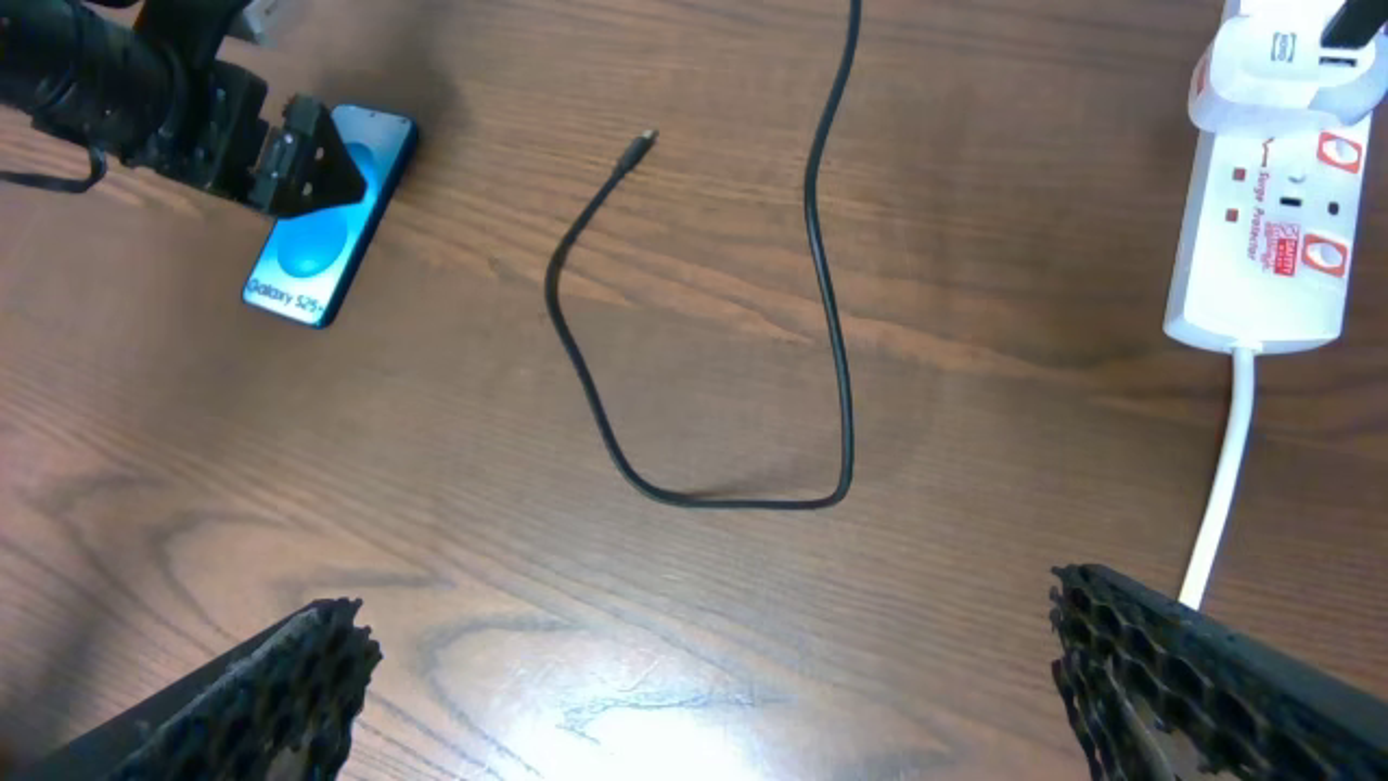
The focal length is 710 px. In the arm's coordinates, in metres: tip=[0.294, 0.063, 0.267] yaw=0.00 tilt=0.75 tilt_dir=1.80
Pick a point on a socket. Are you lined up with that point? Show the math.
Socket: pixel (1261, 280)
Where the gripper would land if it went straight down: (803, 614)
Gap right in the picture ≈ 0.217 m
Gap up in the picture ≈ 0.147 m
Picture right, in the arm's axes = (cos(yaw), sin(yaw)) = (cos(0.00), sin(0.00)) = (1.000, 0.000)
Picture up, in the arm's axes = (-sin(yaw), cos(yaw)) = (0.000, 1.000)
Move = gap right · picture right + gap up · picture up = 0.217 · (1.000, 0.000) + 0.147 · (0.000, 1.000) = (0.217, 0.147) m
Target = tip + move = (0.294, 0.063) + (0.217, 0.147) = (0.511, 0.210) m
Distance to move = √(0.217² + 0.147²) = 0.262 m
Lined up (within 0.02 m)? 0.262 ≥ 0.02, so no
